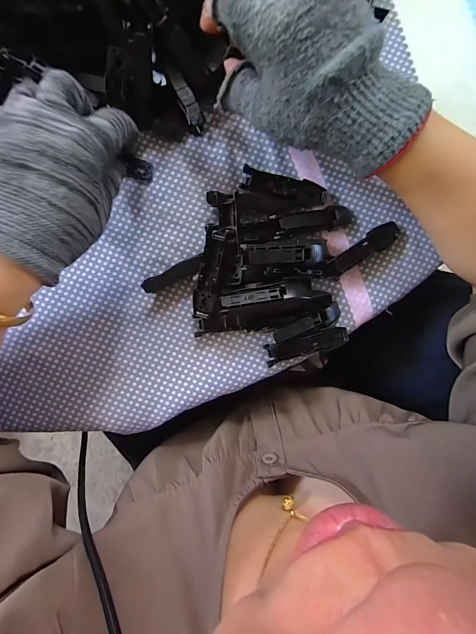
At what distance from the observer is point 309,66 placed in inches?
6.97

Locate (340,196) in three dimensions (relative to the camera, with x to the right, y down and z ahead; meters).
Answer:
(0.085, -0.100, 0.262)

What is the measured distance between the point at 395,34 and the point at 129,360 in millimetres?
348

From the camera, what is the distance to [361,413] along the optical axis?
10.45 inches

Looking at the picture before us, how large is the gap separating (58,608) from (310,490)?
18.4 cm

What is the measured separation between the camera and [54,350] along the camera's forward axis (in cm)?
25.6

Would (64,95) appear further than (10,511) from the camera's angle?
No

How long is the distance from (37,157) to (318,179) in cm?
19.9

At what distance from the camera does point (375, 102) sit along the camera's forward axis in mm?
188

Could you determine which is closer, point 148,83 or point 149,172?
point 148,83

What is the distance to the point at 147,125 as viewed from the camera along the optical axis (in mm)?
255

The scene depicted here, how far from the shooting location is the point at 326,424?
27.8 cm

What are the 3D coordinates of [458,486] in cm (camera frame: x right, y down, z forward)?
(13.3, 10.3, 19.0)

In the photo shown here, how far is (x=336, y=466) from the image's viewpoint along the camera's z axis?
24.8 cm

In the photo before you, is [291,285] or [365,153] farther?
[291,285]

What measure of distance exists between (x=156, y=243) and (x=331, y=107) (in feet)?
0.506

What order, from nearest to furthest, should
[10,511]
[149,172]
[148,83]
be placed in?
1. [10,511]
2. [148,83]
3. [149,172]

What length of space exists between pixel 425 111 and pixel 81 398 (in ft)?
1.036

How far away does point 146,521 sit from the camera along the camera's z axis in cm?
22.6

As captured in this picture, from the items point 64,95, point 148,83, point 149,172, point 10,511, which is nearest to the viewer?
point 64,95

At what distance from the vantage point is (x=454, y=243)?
23.6cm

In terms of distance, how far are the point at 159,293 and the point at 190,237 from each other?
53mm

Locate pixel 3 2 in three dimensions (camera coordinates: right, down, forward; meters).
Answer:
(-0.145, -0.195, 0.195)
